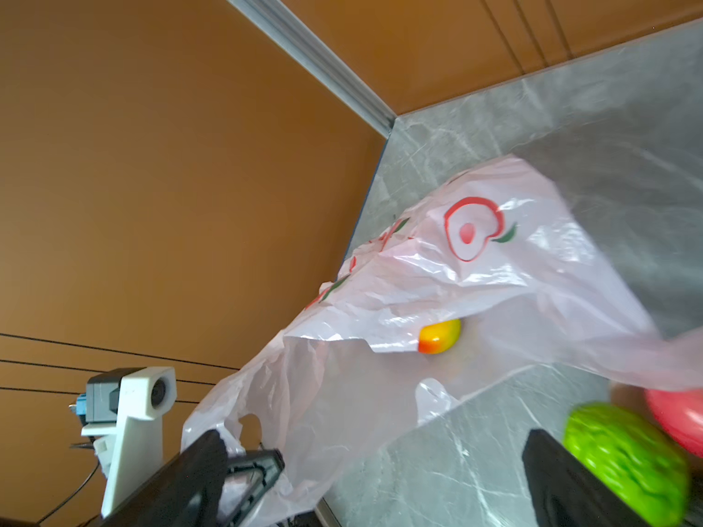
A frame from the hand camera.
| gap fingertips the plastic bag @ (489, 256) (metres) | 0.186 |
| the green round fruit @ (615, 443) horizontal offset from tool tip (metres) | right by 0.151 |
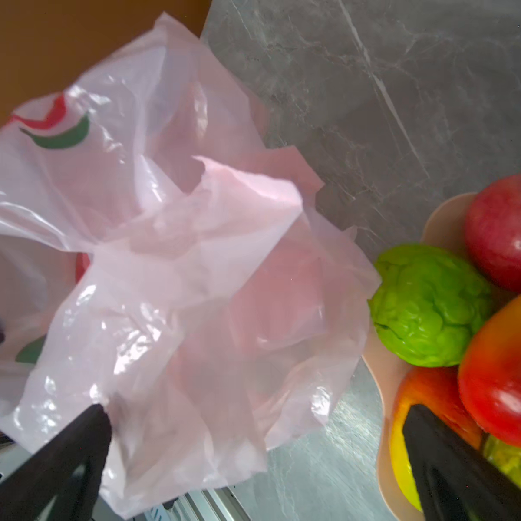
| gap fingertips the green round fruit @ (430, 305) (metres) | 0.110 |
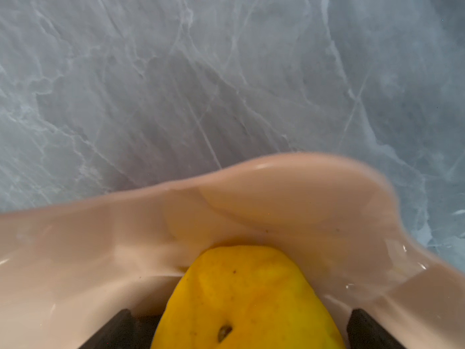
| gap fingertips the yellow fruit @ (244, 301) (metres) | 0.026 |
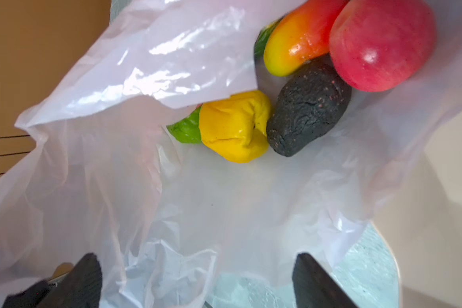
| gap fingertips the yellow-orange pepper @ (234, 118) (metres) | 0.166 |
